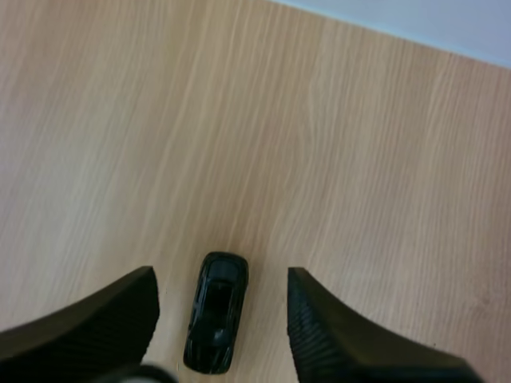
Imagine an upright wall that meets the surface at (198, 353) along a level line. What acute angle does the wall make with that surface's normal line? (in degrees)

10°.

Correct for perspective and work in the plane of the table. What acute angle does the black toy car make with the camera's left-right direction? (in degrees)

78°.

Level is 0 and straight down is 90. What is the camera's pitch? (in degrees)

83°.

